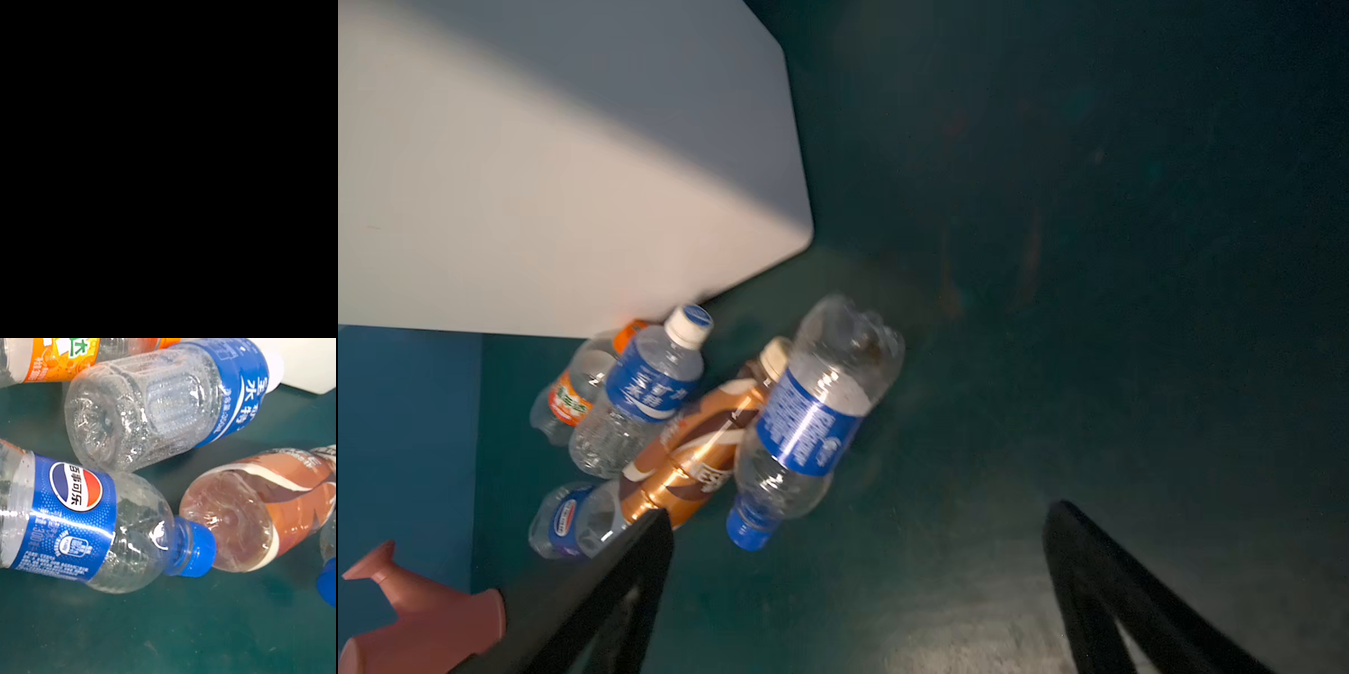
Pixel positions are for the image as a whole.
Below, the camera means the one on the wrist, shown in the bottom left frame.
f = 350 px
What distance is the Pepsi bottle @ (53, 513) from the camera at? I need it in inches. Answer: 5.8
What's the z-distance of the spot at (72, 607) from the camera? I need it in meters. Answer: 0.198
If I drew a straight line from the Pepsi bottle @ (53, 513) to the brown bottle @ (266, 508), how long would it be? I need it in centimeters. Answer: 11.5
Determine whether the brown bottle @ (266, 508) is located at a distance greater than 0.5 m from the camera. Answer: no
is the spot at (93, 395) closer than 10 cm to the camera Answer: no
